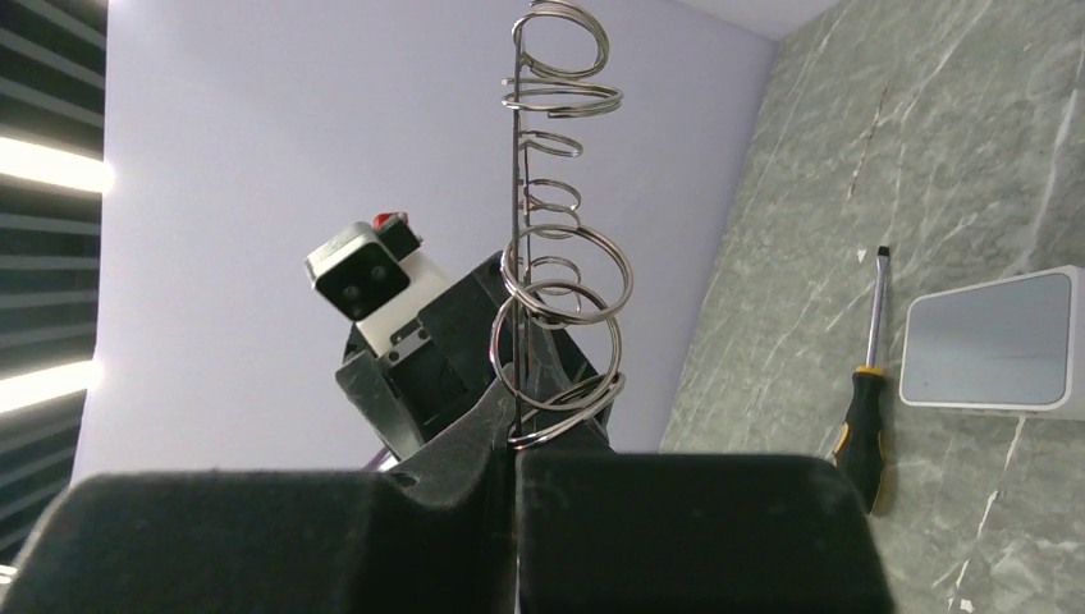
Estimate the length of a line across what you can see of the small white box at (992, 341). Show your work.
Physical span ~ 7.1 cm
Opposite edges: (992, 282), (992, 413)
Span in pixels = 413 - 282 = 131 px
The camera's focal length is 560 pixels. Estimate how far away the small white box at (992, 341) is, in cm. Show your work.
Distance = focal length * physical span / span in pixels = 560 * 7.1 / 131 = 30.4 cm
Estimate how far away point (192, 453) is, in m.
0.802
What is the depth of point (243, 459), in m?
0.807
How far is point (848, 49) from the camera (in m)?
0.551
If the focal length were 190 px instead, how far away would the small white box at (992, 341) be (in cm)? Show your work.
Distance = focal length * physical span / span in pixels = 190 * 7.1 / 131 = 10.3 cm
